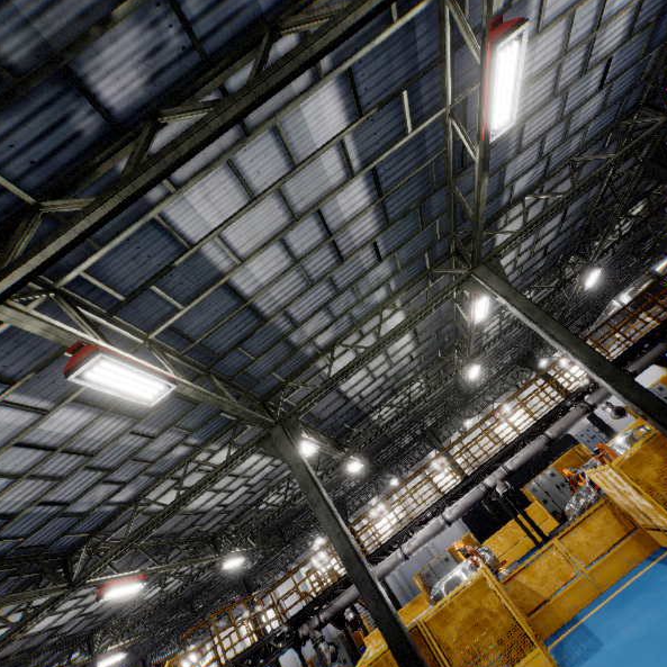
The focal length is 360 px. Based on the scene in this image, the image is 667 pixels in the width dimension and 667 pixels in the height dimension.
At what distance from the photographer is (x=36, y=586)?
1088 cm

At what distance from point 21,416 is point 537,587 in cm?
1297

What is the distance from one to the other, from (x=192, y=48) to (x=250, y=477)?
1436 cm

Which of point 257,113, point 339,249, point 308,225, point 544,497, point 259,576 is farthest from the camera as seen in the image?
point 259,576

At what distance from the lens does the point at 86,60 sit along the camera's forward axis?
410cm

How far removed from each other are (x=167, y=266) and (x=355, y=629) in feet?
60.5

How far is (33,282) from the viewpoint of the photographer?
520 centimetres

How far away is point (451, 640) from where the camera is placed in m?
8.24

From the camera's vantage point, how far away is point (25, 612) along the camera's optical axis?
10619 mm

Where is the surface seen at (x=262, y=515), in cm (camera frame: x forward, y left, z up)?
(2002, 396, -1021)

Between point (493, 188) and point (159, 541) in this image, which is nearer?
point (493, 188)

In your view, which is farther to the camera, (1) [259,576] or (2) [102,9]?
(1) [259,576]

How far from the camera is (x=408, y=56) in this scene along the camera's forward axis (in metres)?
6.18

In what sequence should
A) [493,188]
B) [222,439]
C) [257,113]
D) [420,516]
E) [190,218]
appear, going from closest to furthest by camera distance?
[257,113], [190,218], [493,188], [222,439], [420,516]

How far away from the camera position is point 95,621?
16661 millimetres

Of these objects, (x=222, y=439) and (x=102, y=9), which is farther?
(x=222, y=439)

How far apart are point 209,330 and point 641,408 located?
32.0 feet

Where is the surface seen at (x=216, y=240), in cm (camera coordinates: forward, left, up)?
(648, 209, 166)

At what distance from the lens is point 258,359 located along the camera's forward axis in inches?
379

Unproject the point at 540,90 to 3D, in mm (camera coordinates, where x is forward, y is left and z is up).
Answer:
(8593, -4919, 5762)

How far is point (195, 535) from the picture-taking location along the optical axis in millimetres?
16402

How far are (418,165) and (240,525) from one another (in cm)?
1912

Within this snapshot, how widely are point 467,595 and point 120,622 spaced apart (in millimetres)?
20094
